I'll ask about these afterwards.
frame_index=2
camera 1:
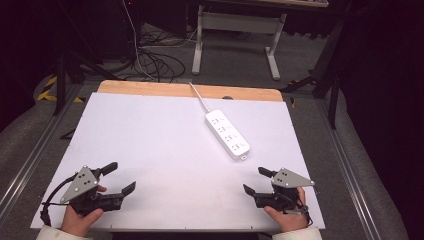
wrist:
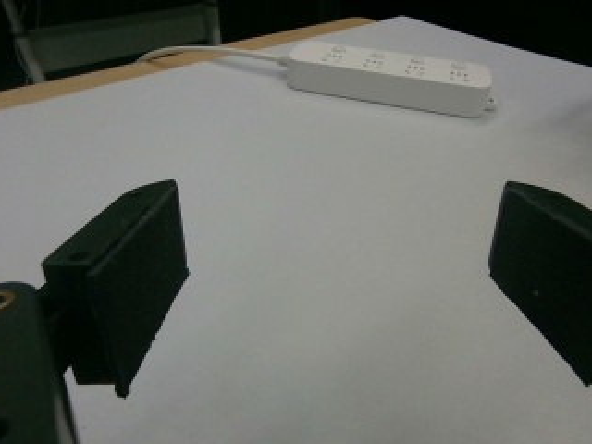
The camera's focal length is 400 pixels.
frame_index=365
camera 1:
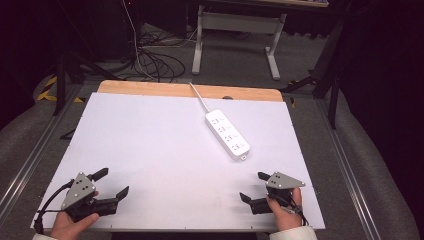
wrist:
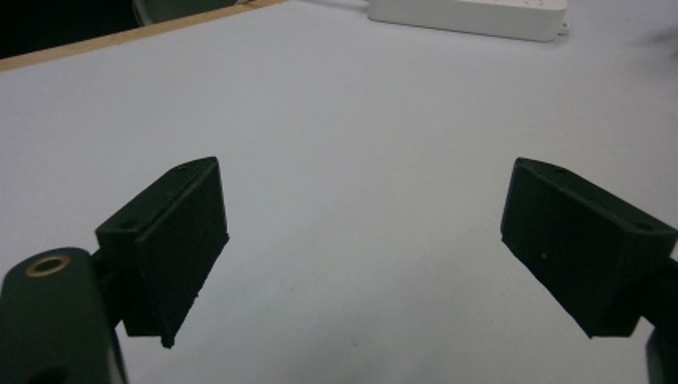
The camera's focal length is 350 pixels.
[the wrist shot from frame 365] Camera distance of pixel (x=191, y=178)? 0.087 meters
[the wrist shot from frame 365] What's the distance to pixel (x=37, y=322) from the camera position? 0.052 meters
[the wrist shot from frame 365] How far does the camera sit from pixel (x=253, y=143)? 0.247 meters
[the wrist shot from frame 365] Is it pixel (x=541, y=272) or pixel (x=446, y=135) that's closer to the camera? pixel (x=541, y=272)
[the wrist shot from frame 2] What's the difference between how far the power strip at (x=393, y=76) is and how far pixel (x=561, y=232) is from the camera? 0.305 meters
